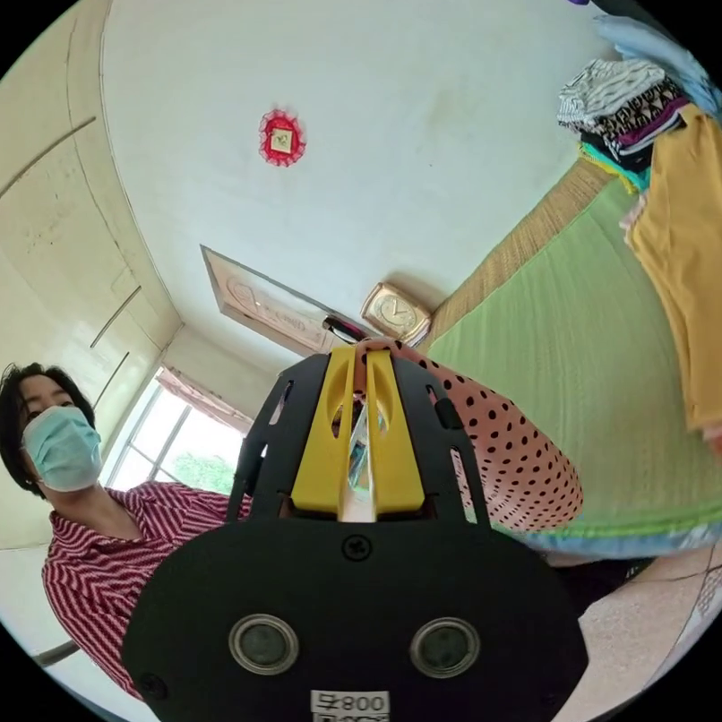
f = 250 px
Is the spot at pixel (315, 275) or is the spot at pixel (269, 370) the farther one from the camera? Answer: the spot at pixel (269, 370)
Tell me the depth offset from the spot at pixel (502, 383) to the spot at pixel (159, 373). Answer: 2.68 m
The spot at pixel (288, 345) — depth? Answer: 2.73 m
Where along the depth axis is the spot at pixel (159, 311), counting from the camera? Answer: 2.93 m
Depth to the spot at pixel (391, 174), please. Answer: 0.87 m
